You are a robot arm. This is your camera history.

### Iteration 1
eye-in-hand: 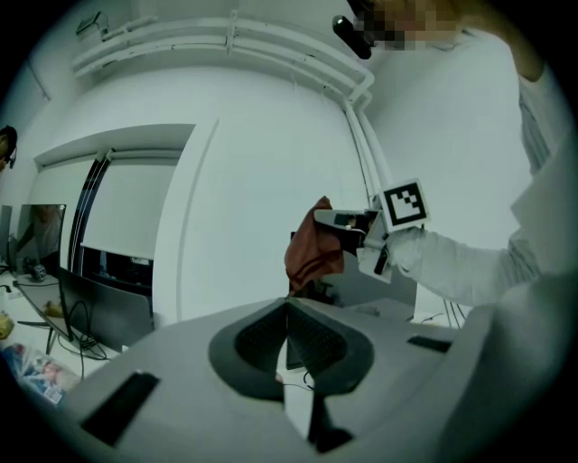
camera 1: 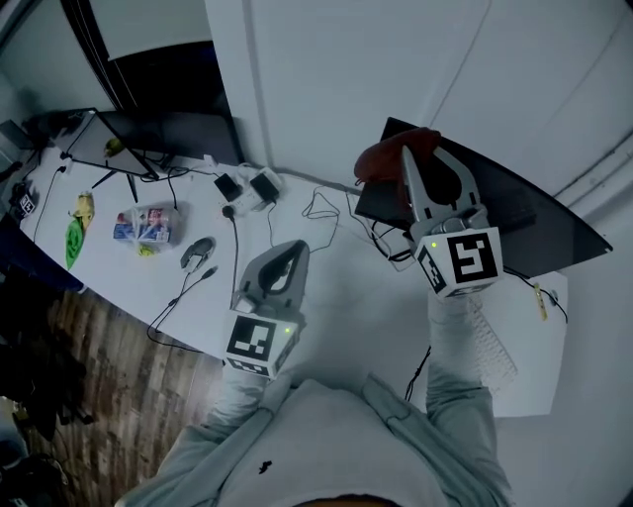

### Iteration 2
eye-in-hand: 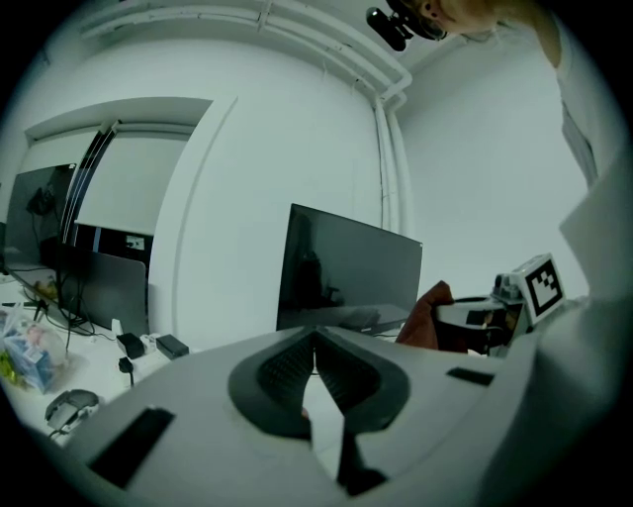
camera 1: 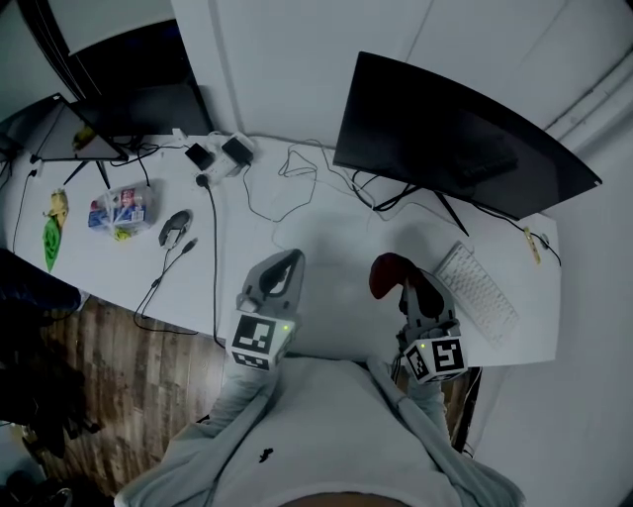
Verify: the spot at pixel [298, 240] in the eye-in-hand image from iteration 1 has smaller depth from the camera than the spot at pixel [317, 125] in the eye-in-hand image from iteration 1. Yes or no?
yes
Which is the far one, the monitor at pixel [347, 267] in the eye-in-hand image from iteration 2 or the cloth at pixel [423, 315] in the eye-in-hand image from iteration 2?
the monitor
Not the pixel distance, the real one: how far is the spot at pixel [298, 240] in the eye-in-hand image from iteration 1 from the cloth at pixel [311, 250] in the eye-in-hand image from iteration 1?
3.2 cm
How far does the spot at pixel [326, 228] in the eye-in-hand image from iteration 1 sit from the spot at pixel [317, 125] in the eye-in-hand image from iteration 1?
98.1 cm
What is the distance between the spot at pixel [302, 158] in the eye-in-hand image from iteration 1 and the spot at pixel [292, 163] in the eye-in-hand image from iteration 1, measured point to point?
8.0 cm
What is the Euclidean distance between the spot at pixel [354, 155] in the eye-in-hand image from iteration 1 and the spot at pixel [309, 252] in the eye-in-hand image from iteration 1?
103.2 cm
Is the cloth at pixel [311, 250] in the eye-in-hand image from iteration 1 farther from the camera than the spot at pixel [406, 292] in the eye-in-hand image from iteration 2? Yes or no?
no
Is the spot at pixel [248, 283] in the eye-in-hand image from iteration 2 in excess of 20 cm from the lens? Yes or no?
yes
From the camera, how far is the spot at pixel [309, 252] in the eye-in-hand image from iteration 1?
25.3 cm
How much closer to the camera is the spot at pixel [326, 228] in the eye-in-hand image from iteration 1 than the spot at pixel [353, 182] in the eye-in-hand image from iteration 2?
54.8 cm
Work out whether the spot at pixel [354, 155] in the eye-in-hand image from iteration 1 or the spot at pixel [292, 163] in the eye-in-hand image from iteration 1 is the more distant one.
the spot at pixel [354, 155] in the eye-in-hand image from iteration 1
